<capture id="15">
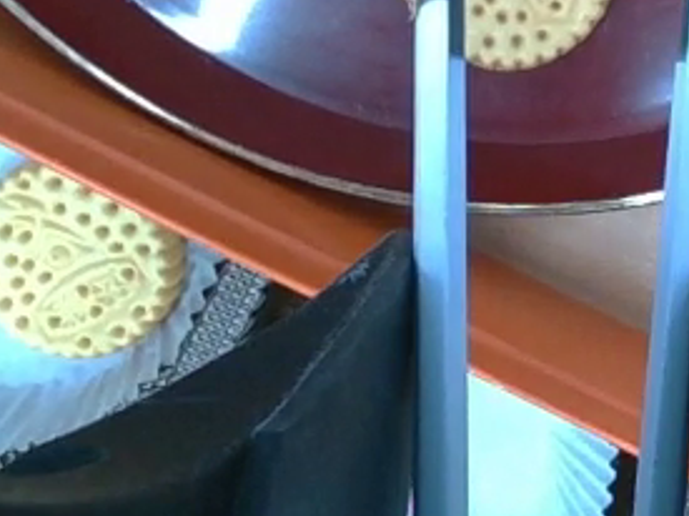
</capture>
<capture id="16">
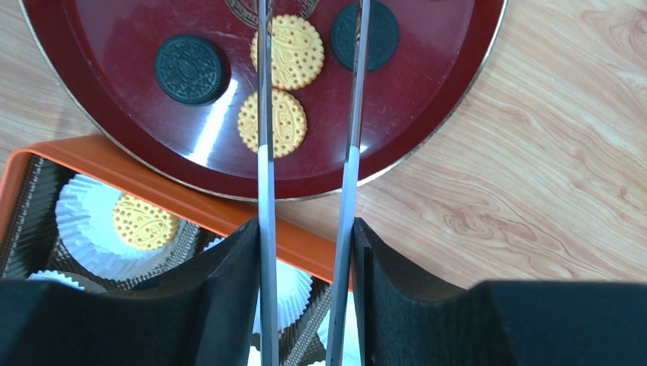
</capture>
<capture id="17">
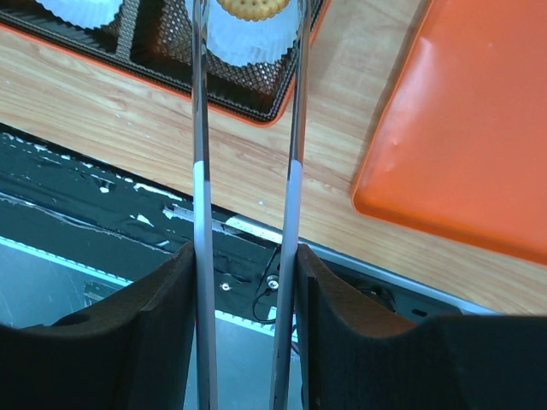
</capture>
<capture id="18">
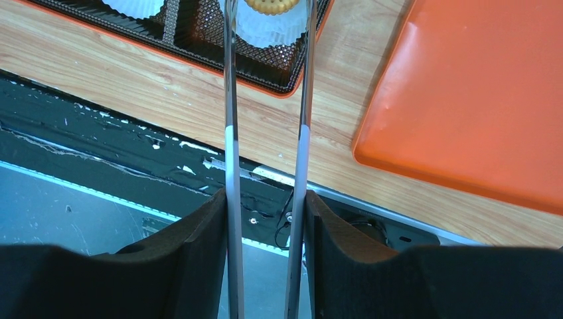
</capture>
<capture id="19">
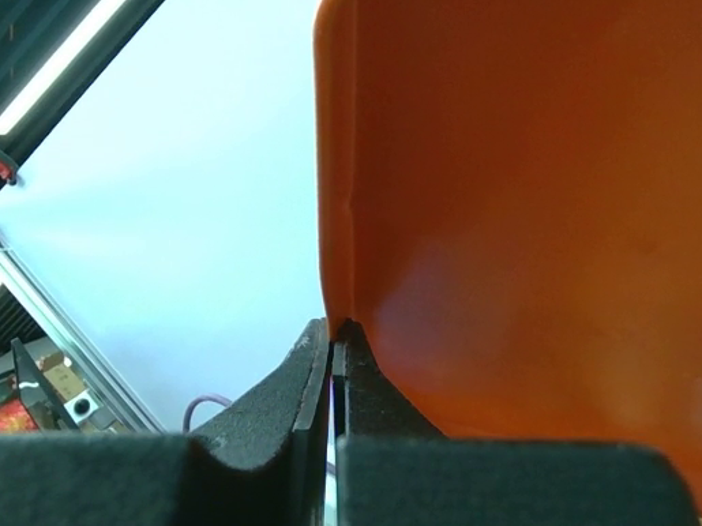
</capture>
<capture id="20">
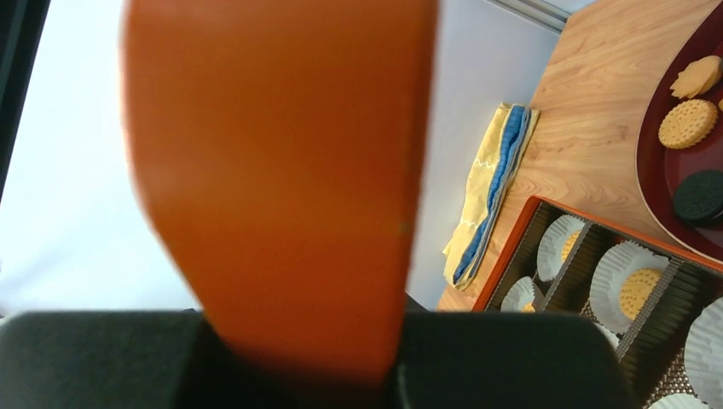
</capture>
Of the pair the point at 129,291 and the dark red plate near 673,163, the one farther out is the point at 129,291.
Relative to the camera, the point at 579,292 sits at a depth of 15.2 inches.
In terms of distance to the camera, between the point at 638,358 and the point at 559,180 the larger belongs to the point at 559,180.
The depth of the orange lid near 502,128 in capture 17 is 11.0 inches.
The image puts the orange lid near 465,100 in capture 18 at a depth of 10.6 inches.
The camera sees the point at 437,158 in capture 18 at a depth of 12.0 inches.
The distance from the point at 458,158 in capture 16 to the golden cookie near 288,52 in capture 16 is 5.9 inches.
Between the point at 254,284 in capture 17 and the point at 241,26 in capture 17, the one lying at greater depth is the point at 254,284 in capture 17.
